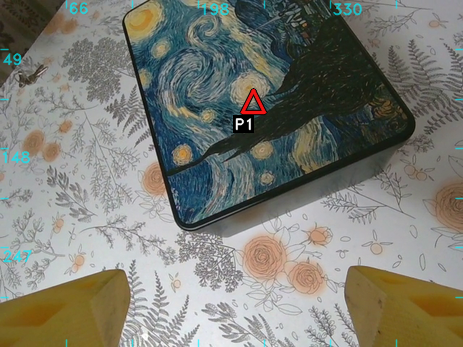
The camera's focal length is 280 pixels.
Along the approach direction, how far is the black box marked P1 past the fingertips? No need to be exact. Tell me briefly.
Close to 15 cm.
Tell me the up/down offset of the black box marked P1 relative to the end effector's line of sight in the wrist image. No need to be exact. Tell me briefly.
You need 3 cm up.
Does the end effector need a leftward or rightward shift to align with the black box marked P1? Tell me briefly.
Right.
